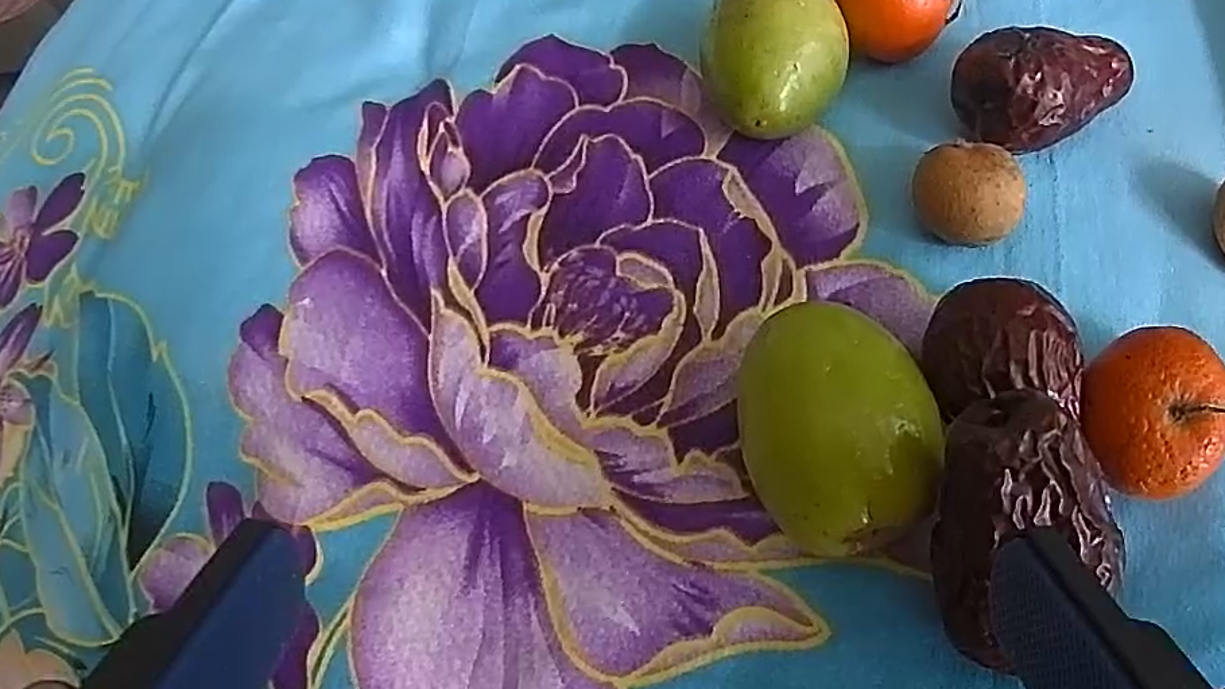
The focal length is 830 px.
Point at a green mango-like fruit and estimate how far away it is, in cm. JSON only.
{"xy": [838, 420], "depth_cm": 14.6}
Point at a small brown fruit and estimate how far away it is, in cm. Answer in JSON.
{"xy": [965, 189], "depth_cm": 17.4}
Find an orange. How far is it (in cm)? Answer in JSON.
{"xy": [1160, 395], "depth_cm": 14.0}
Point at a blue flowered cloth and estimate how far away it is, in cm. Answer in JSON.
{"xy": [367, 219], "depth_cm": 21.8}
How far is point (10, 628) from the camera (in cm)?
17.6
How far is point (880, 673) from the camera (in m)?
0.15
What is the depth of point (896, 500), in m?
0.14
